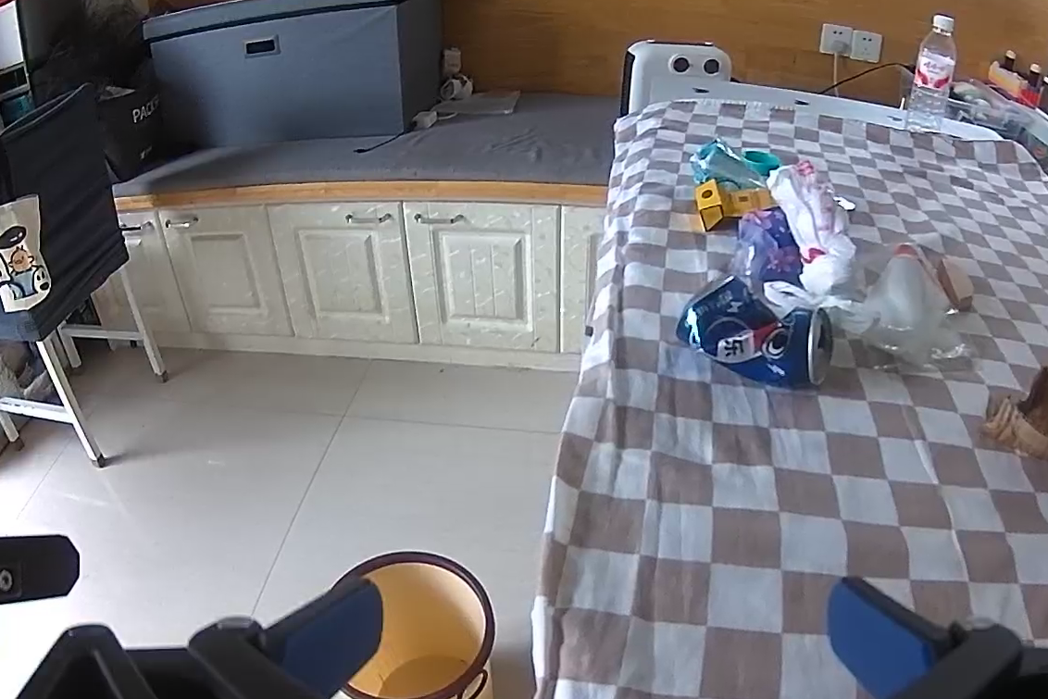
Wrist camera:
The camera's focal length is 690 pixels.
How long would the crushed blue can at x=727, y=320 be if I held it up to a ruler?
I'd guess 10.7 cm.

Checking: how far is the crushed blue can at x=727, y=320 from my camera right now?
It's roughly 47.3 cm from the lens.

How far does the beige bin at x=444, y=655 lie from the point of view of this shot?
105.2 cm from the camera.

